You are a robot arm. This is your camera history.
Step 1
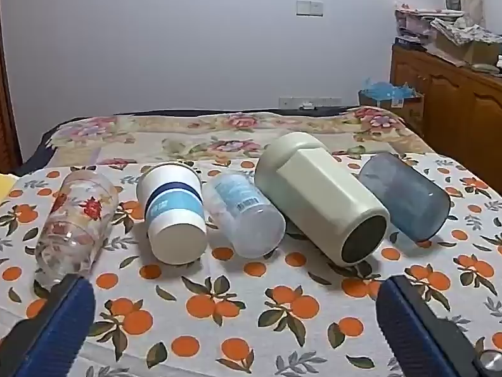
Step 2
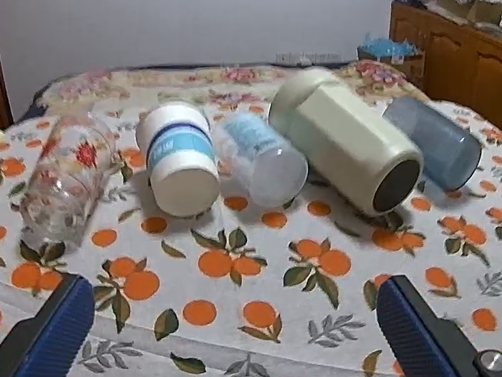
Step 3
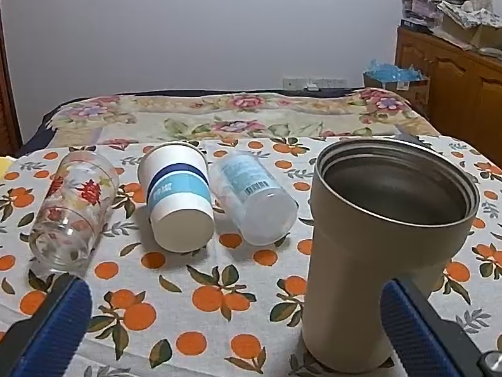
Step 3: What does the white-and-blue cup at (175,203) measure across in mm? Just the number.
55
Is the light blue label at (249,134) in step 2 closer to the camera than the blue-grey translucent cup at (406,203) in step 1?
yes
